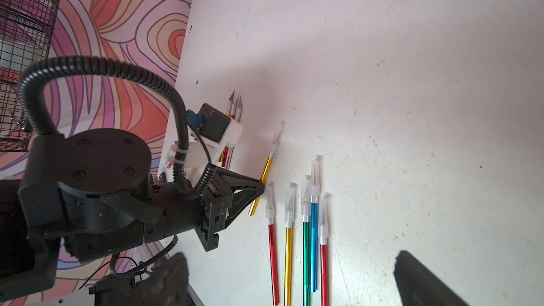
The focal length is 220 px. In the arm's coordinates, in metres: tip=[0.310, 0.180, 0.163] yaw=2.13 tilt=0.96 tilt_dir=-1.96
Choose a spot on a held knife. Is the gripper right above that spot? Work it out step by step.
Held knife: pixel (266, 173)
Spot straight below the gripper: (394, 232)
Gap right in the image: about -0.180 m
Gap up in the image: about 0.067 m
Image right, in the arm's axes = (cos(yaw), sin(yaw)) = (cos(2.13), sin(2.13)) = (-0.531, 0.848)
Image up, in the arm's axes = (-sin(yaw), cos(yaw)) = (-0.848, -0.531)
Move = gap right * image right + gap up * image up = -0.180 * (-0.531, 0.848) + 0.067 * (-0.848, -0.531) = (0.039, -0.188) m
New position = tip + move = (0.310, 0.180) + (0.039, -0.188) = (0.349, -0.008) m
Distance to move = sqrt(0.039^2 + (-0.188)^2) = 0.192 m
Lined up (within 0.02 m)? 0.192 >= 0.02, so no
